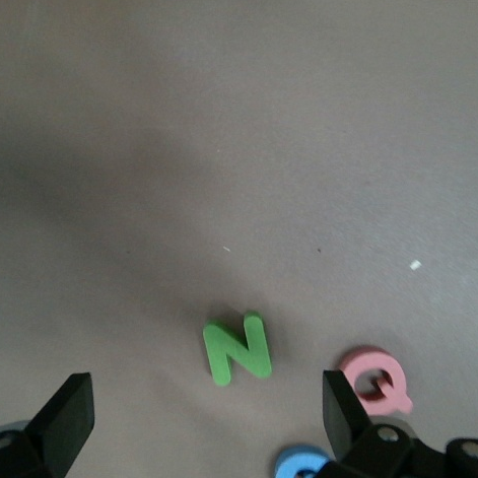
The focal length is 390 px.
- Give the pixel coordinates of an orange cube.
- no orange cube in this image
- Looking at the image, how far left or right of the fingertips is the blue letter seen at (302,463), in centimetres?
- right 5cm
